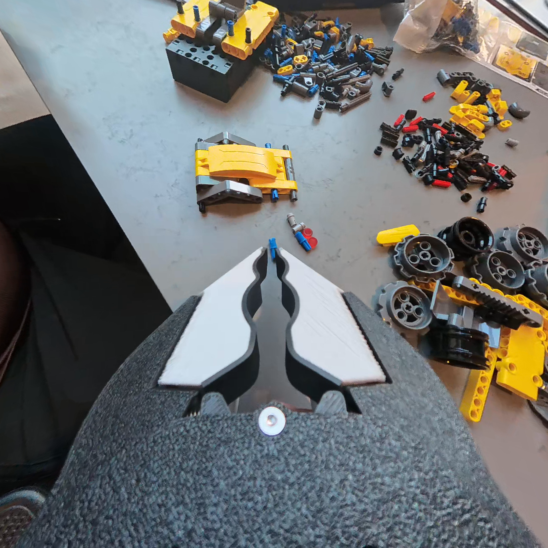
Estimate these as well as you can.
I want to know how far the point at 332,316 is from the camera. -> 8.6 centimeters
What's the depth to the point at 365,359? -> 7.0 centimeters
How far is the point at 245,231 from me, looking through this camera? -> 17.7 centimeters
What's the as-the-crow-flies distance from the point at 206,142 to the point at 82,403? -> 24.0 centimeters
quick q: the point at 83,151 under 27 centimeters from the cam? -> yes
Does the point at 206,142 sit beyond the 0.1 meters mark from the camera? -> yes
